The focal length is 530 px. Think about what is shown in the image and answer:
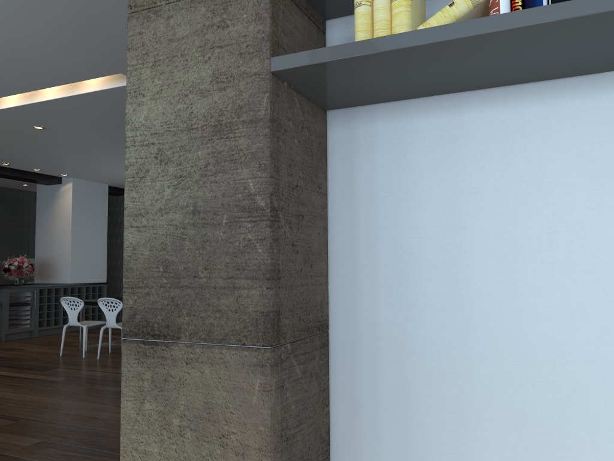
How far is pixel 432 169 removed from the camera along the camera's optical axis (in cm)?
165

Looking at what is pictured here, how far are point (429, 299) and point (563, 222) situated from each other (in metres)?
0.44

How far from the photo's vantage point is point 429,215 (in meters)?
1.64

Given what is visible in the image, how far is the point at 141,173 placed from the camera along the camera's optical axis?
1.60 metres

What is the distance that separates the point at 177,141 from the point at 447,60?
78 centimetres

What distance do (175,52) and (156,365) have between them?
919 mm

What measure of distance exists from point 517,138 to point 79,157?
8220 mm

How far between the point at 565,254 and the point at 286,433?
3.01ft

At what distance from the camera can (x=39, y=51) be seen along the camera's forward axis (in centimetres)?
438

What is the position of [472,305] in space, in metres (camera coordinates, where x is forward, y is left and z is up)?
(1.58, -0.49, -0.22)

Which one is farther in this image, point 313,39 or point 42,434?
point 42,434

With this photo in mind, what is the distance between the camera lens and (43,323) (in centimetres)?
982

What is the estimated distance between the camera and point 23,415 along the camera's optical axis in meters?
4.43

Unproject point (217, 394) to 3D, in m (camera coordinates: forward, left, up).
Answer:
(1.45, 0.24, -0.45)

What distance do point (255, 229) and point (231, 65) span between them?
47cm

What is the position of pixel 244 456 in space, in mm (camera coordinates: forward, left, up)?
(1401, 165, -595)

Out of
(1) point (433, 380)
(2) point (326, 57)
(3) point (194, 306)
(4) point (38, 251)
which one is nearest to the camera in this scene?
(2) point (326, 57)

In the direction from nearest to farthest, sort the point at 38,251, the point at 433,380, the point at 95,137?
1. the point at 433,380
2. the point at 95,137
3. the point at 38,251

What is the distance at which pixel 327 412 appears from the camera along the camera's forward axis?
172 cm

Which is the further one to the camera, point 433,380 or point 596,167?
point 433,380

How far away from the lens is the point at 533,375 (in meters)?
1.50

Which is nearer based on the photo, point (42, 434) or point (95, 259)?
point (42, 434)

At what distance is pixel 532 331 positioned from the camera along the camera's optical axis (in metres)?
1.50
